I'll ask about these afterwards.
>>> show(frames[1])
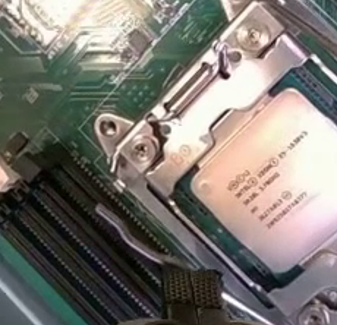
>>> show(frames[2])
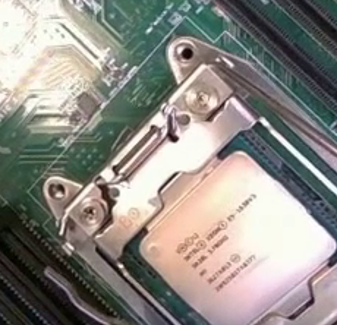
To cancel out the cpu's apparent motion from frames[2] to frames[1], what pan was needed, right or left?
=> right
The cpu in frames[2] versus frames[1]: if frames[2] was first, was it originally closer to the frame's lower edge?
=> yes
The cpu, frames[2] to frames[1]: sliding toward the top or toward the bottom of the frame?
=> toward the top
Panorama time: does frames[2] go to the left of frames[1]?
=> no
